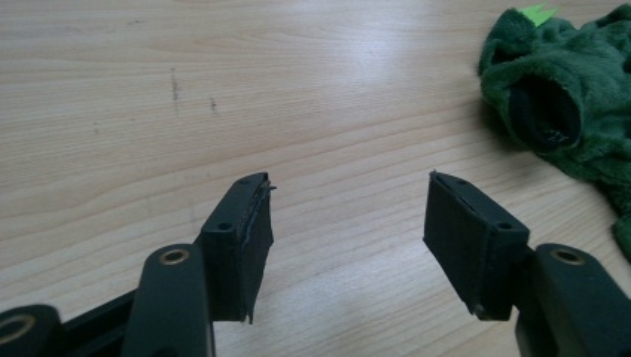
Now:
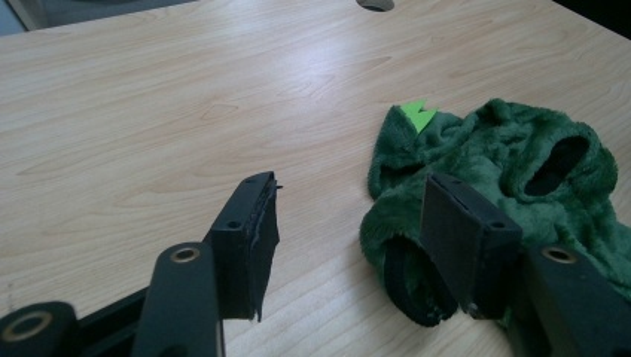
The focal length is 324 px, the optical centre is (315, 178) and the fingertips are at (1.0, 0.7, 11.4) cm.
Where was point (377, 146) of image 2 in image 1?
[489, 37]
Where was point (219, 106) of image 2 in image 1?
out of view
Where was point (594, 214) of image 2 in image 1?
out of view
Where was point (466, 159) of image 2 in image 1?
[590, 42]
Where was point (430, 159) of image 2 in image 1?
[546, 48]
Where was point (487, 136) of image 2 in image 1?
[615, 26]
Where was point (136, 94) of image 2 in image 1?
out of view
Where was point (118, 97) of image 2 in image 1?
out of view
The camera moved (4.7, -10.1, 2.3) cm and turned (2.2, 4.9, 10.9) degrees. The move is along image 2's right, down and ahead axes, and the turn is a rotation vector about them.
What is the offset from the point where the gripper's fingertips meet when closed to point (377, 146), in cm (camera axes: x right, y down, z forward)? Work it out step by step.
In image 1: (489, 37)
Lens distortion: small
Without the rotation = (489, 37) rotated by (-2.2, -4.9, -10.9) degrees = (426, 30)
Shift in y = 30 - 146 = -116 px
Pixels from centre = 30 - 178 = -148 px
Depth = (focal length * move down - pixels from centre * move ahead) / shift = (324 * (-10.1) - (-148) * 2.3) / (-116) = (-3272.4 - (-340.4)) / (-116) = -2932 / (-116) = 25.3 cm
Right of the camera = (x - centre x) * depth / focal length = (377 - 315) * 25.3 / 324 = 4.8 cm
Down from the camera = (y - centre y) * depth / focal length = (146 - 178) * 25.3 / 324 = -2.5 cm
Offset = (right, down, depth) - fingertips = (4.8, -2.5, 25.3) - (1.0, 0.7, 11.4) = (3.8, -3.2, 13.9) cm
Between the fingers? no
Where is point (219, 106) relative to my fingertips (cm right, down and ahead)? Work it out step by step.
In image 1: out of view, so can't triangulate
Depth by eye ≈ 27.4 cm
Right of the camera = (x - centre x) * depth / focal length = (219 - 315) * 27.4 / 324 = -8.1 cm
Down from the camera = (y - centre y) * depth / focal length = (106 - 178) * 27.4 / 324 = -6.1 cm
Offset = (right, down, depth) - fingertips = (-8.1, -6.1, 27.4) - (1.0, 0.7, 11.4) = (-9.1, -6.8, 16.0) cm
Between the fingers? no
